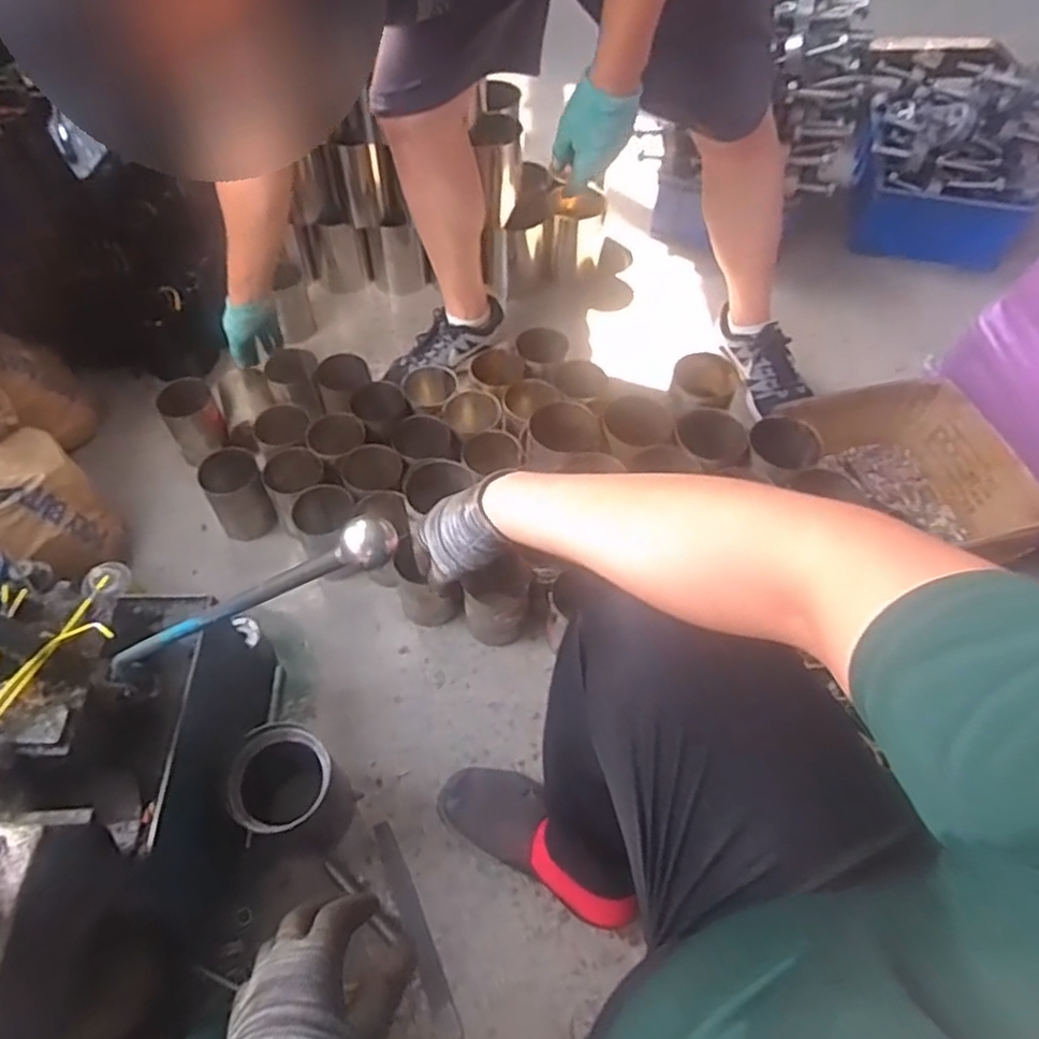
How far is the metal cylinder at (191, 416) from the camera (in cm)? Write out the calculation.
Endpoints: (173, 380), (214, 452)
Actual size ~ 14.4 cm
Apparent size = sqrt((214 - 173)**2 + (452 - 380)**2) = 83 px
Focal length ~ 720 px
Distance from the camera = focal length * actual size / apparent size = 720 * 14.4 / 83 = 124.9 cm
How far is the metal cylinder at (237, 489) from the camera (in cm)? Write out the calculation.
Endpoints: (217, 451), (260, 538)
Actual size ~ 15.7 cm
Apparent size = sqrt((260 - 217)**2 + (538 - 451)**2) = 97 px
Distance from the camera = focal length * actual size / apparent size = 720 * 15.7 / 97 = 116.5 cm
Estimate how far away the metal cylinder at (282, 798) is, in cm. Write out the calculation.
Endpoints: (288, 722), (288, 856)
Actual size ~ 16.5 cm
Apparent size = 856 - 722 = 134 px
Distance from the camera = focal length * actual size / apparent size = 720 * 16.5 / 134 = 88.7 cm
